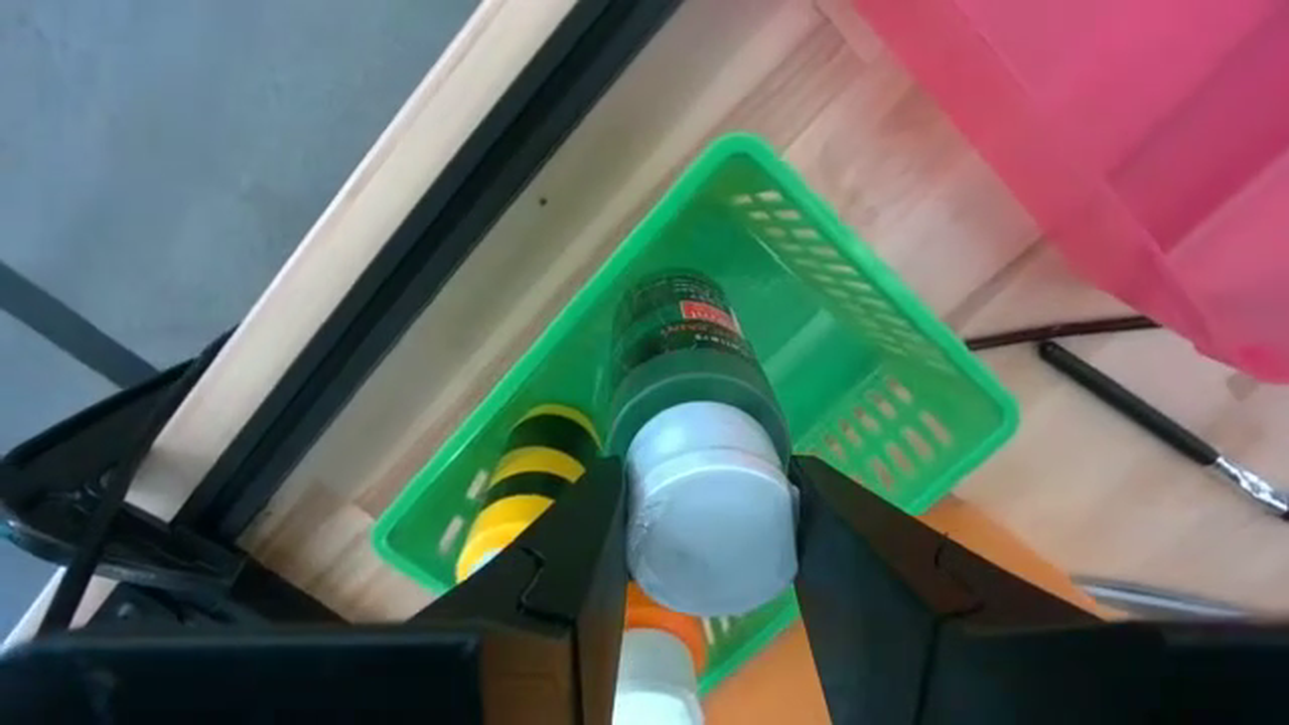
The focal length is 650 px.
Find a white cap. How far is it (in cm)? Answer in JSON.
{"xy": [713, 510], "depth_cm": 9.1}
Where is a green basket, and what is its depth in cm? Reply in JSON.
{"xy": [897, 405], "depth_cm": 21.0}
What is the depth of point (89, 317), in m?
1.069
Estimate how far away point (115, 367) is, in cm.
109.9
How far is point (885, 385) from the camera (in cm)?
22.0
